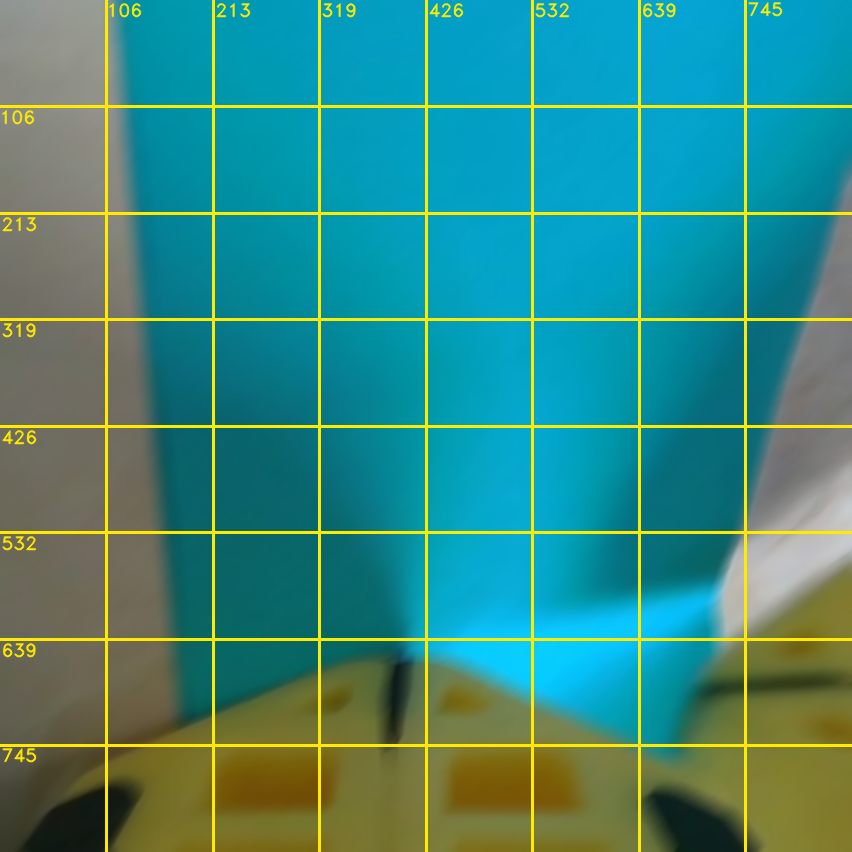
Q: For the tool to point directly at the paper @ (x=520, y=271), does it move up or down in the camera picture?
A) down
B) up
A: B
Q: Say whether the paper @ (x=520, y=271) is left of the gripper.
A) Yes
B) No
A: B
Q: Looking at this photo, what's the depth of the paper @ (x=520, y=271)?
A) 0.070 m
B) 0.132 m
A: A
